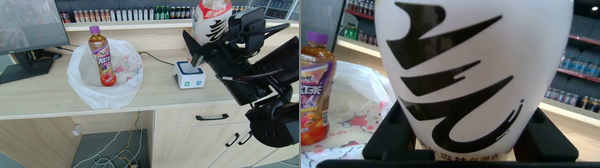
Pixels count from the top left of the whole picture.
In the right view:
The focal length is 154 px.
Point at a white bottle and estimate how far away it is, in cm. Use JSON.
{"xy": [473, 70], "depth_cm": 5.1}
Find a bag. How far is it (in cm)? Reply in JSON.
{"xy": [356, 112], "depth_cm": 42.5}
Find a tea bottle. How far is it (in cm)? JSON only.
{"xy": [314, 93], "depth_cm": 28.4}
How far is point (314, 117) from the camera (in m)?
0.296
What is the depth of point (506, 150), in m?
0.080
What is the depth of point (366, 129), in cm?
39.3
